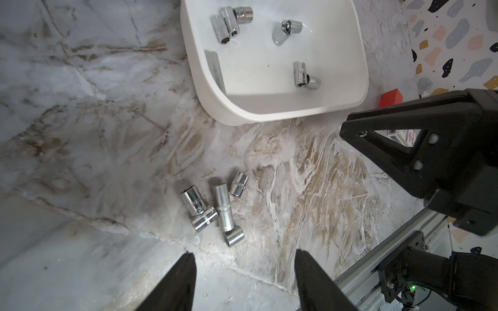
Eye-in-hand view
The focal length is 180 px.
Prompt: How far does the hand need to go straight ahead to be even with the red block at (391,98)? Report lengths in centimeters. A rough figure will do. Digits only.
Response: 32

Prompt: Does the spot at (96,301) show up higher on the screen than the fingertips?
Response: no

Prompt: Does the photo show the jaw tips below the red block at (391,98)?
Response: yes

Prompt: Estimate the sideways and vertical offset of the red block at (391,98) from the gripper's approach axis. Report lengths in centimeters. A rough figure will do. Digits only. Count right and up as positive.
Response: [31, 3]

